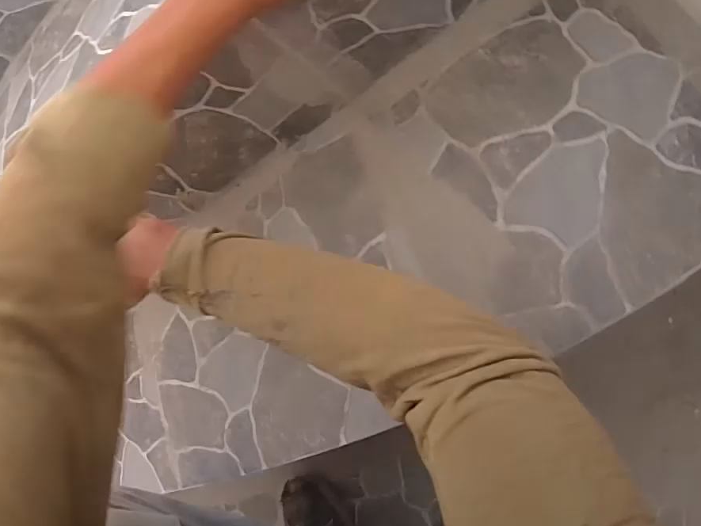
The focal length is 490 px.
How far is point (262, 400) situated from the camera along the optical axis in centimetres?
52.8

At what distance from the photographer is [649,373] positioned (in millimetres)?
525

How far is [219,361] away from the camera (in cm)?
56.5

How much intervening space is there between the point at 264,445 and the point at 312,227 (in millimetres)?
250

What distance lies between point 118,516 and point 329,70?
485 mm

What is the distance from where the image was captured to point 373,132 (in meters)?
0.519

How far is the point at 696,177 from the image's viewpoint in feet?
1.142

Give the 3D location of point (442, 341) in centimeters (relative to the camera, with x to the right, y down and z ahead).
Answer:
(5.2, 4.4, 27.2)

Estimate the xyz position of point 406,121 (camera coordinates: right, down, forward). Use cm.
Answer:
(6.2, -14.9, 50.3)

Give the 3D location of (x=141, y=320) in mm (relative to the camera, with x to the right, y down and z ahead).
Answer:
(-297, 86, 656)

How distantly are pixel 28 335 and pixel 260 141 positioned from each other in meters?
0.390

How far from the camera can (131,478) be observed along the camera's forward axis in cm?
60.9

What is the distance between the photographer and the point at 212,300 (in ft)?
1.075

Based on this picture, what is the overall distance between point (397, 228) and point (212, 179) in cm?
24.2

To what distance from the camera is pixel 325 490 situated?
2.248 ft

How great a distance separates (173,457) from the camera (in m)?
0.580
